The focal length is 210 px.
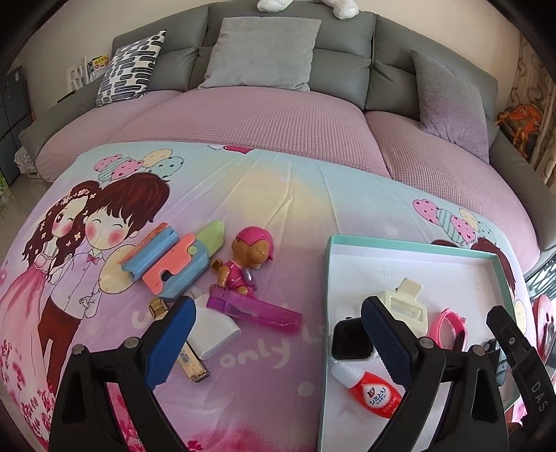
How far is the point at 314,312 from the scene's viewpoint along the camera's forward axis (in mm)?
185

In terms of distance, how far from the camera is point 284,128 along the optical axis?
0.406 metres

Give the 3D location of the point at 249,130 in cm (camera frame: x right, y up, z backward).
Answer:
(-5.6, 22.2, -39.3)

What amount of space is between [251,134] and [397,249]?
338mm

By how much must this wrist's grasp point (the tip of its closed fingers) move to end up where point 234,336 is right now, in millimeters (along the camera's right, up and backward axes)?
(-35, -45, -29)

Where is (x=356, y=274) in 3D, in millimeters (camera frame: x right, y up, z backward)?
(81, -35, -205)

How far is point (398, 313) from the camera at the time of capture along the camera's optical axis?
15.8 centimetres

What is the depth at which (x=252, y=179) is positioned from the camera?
0.931 feet

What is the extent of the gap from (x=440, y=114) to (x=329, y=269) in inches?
30.79

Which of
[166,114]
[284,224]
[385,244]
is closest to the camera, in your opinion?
[385,244]

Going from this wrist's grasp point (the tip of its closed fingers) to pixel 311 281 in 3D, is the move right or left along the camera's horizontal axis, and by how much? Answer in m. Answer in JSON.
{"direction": "right", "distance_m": 0.033}

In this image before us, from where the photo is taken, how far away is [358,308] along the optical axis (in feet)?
0.602

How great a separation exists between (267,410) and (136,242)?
8.77 inches

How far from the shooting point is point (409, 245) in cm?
19.9

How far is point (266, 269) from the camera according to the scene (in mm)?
208

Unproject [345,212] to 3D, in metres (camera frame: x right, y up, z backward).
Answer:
(0.086, 0.034, -0.258)

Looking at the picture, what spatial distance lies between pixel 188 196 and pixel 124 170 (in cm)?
16.7

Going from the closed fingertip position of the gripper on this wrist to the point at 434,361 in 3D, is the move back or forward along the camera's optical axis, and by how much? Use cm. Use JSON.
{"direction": "back", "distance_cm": 7.8}

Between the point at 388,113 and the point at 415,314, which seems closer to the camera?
the point at 415,314

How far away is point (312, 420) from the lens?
12.5 centimetres

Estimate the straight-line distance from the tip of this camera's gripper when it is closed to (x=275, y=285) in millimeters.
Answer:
69

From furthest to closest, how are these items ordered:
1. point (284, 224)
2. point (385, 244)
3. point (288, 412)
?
point (284, 224) > point (385, 244) > point (288, 412)

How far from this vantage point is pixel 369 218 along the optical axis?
25.6 cm

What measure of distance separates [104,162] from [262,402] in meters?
0.470

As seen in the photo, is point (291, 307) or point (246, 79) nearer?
point (291, 307)

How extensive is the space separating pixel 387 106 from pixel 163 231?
2.931 feet

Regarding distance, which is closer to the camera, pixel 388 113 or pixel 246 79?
pixel 246 79
